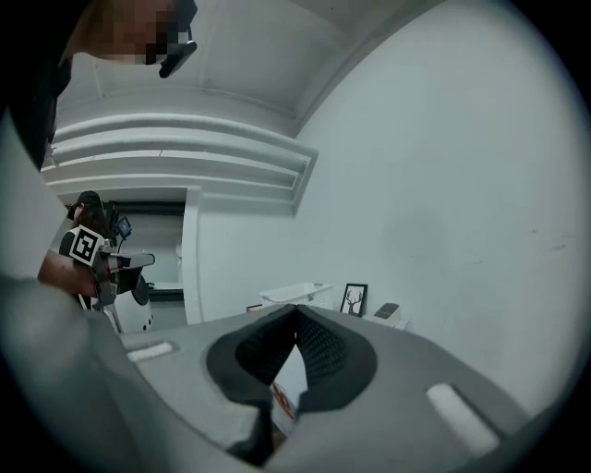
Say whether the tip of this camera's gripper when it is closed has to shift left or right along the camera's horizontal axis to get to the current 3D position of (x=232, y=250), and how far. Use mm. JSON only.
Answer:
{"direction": "left", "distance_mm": 560}

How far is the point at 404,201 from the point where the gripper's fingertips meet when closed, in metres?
0.763

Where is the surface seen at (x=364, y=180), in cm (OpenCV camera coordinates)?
(43.0, -34.7, 79.0)

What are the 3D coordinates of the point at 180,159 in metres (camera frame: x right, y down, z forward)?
(-1.041, -0.691, 0.950)

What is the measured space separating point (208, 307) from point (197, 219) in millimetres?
748

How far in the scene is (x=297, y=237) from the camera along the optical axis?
1504 millimetres

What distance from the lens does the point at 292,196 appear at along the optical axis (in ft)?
5.298

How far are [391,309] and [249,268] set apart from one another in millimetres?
1111

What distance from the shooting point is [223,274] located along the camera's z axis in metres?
1.091

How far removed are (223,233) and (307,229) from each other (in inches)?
30.58

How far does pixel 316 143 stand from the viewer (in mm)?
1200

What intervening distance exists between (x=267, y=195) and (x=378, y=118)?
3.936ft

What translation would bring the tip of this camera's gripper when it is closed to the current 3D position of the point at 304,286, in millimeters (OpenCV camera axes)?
(67, 308, 842)

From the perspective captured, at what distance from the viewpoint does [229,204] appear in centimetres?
124.6

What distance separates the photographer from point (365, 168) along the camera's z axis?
0.775 metres

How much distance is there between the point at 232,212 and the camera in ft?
4.087

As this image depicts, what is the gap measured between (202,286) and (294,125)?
2386 mm

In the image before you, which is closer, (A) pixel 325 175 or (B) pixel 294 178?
(A) pixel 325 175

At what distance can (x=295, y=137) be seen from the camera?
157.0cm

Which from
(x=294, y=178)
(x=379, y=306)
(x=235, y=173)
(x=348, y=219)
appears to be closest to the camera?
(x=379, y=306)

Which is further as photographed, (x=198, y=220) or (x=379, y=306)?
(x=198, y=220)

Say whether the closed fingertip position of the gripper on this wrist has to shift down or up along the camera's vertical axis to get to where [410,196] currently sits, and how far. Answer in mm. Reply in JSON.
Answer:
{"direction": "up", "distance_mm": 246}

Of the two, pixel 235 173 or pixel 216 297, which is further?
pixel 235 173

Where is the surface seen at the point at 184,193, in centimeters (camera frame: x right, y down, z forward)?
(-105.8, -40.1, 108.4)

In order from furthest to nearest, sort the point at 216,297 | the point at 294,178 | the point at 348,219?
the point at 294,178 → the point at 216,297 → the point at 348,219

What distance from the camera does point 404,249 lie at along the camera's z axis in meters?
0.594

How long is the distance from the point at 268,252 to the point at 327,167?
93.9cm
